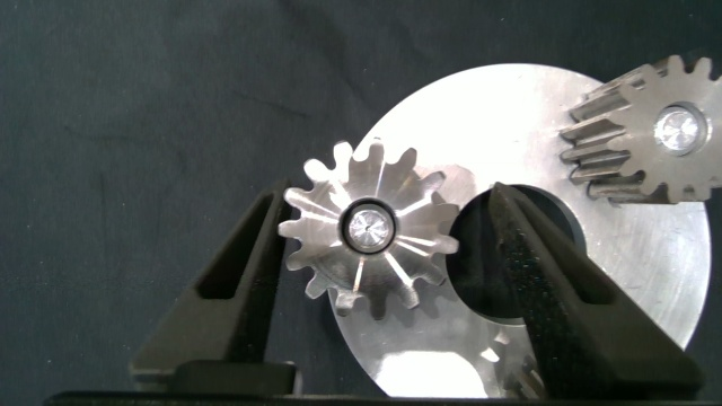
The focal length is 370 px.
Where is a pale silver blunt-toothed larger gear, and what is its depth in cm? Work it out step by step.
Position in the image: (375, 210)
Edge pixels: (279, 229), (439, 229)
Size in the image = 439 − 279 = 160 px
True size ≈ 4.3 cm
Distance from the camera = focal length × true size ÷ size in the image = 370 × 4.3 ÷ 160 = 9.9 cm
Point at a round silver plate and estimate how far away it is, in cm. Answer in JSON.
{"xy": [480, 122], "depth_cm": 12.7}
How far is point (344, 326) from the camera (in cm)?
13.0
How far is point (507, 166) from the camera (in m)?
0.127
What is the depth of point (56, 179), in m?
0.143
